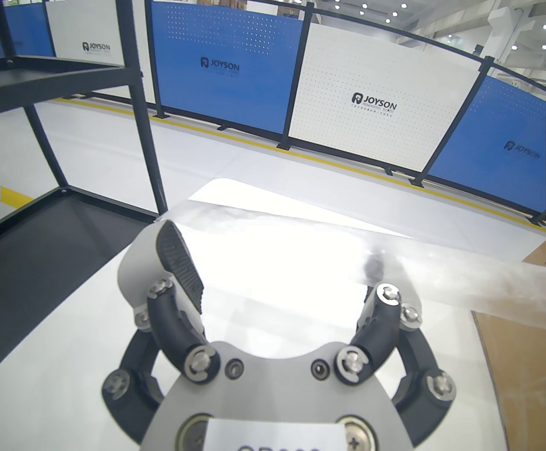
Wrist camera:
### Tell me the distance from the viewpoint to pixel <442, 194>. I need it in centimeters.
about 207.2 centimeters

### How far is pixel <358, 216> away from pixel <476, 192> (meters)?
about 1.678 meters

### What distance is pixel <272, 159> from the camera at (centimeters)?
about 189.2 centimeters

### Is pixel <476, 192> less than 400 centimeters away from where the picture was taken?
yes

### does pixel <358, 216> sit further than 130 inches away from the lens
no

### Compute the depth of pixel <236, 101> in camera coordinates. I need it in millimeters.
about 1983 millimeters

